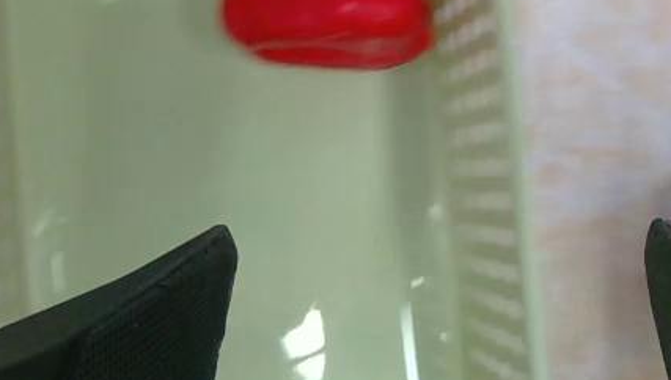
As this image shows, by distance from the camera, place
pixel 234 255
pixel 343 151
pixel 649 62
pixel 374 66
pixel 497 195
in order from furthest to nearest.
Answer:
1. pixel 649 62
2. pixel 343 151
3. pixel 374 66
4. pixel 497 195
5. pixel 234 255

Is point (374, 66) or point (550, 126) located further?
point (550, 126)

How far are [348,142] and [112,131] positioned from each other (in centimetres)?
10.6

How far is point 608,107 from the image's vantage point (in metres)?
0.356

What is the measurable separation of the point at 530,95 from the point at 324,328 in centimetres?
15.9

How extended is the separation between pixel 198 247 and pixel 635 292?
0.297 meters

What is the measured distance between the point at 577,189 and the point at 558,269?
4.4 centimetres

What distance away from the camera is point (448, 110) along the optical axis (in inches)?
12.73

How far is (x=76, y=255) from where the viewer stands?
12.58 inches

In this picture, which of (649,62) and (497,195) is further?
(649,62)

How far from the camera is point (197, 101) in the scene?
326 millimetres

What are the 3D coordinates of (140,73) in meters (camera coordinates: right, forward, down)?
(-0.087, 0.322, -0.054)

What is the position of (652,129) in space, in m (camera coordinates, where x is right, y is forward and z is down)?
(0.179, 0.359, -0.034)

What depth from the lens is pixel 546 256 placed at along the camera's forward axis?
13.81 inches

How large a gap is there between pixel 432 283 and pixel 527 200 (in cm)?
9.3

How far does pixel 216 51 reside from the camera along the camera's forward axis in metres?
0.326

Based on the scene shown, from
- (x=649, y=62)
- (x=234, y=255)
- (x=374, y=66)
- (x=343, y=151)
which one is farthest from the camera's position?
(x=649, y=62)

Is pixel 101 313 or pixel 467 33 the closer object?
pixel 101 313

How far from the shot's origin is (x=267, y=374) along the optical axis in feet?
1.082

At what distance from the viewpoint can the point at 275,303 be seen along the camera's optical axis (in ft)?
1.084

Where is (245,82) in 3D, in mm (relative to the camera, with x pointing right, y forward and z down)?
(-41, 328, -51)

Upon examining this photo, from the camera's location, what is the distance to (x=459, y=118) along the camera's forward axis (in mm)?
309

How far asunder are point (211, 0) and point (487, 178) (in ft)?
0.504
